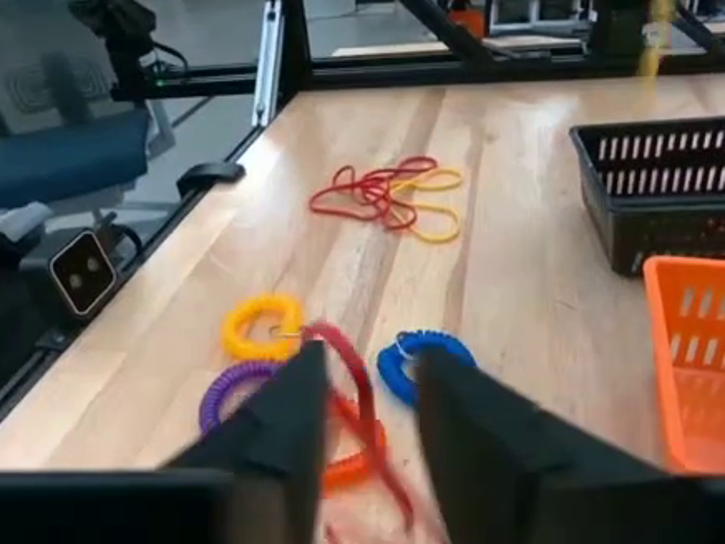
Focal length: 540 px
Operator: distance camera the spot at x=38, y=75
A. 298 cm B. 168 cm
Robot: B
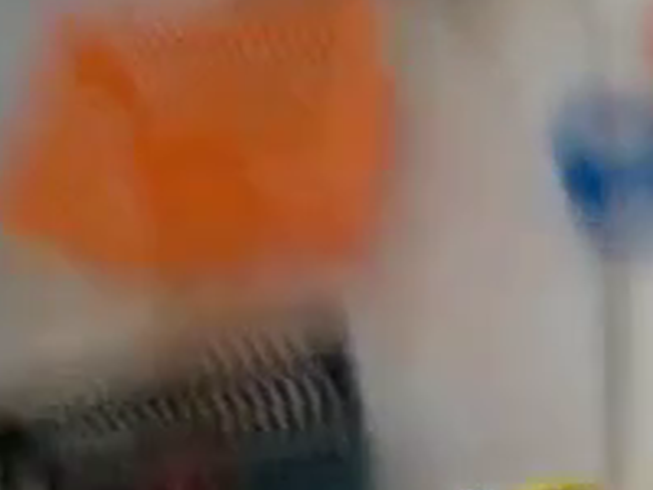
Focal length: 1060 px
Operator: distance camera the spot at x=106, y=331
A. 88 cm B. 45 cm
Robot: B
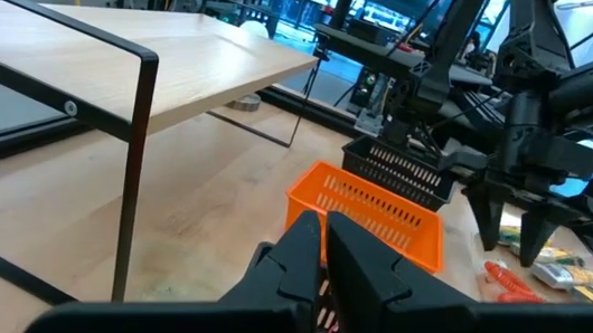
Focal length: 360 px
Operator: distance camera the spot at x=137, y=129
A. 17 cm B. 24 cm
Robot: A
